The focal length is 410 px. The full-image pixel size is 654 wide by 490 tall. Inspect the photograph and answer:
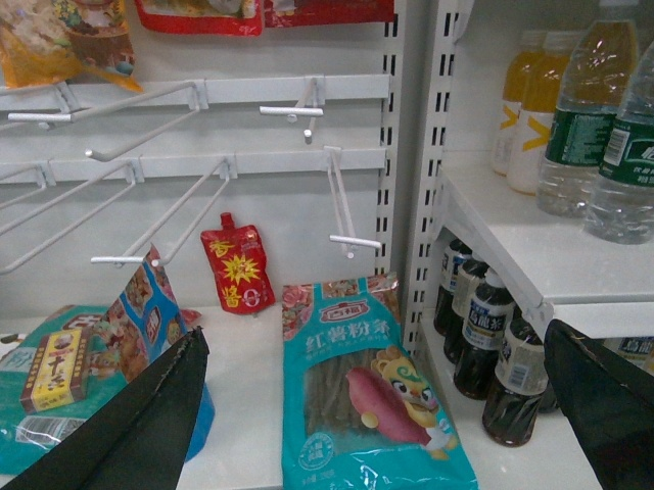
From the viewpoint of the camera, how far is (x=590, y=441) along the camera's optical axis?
0.09 metres

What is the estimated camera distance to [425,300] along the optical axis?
77.0 centimetres

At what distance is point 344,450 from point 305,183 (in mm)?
379

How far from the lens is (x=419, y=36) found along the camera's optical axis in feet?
1.85

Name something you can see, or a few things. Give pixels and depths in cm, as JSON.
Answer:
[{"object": "teal packet", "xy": [363, 387], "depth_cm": 50.2}]

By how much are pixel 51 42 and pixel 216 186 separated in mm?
253

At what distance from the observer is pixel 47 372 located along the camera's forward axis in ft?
1.59

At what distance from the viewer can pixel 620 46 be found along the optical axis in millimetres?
381

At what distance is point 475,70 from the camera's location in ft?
1.86

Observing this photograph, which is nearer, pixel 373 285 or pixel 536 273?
pixel 536 273

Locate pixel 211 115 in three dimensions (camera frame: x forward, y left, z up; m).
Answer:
(0.560, 0.172, 0.194)

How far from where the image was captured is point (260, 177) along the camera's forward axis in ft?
2.03

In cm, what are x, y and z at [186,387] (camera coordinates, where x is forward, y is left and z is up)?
(8.6, 3.2, -2.8)

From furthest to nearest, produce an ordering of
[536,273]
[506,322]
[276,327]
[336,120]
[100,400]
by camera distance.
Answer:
[276,327] > [336,120] > [506,322] > [100,400] > [536,273]

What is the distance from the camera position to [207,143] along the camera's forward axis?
57.8 centimetres

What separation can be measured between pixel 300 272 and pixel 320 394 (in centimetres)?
25.2

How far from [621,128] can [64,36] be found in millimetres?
590

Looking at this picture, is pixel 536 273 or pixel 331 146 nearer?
pixel 536 273
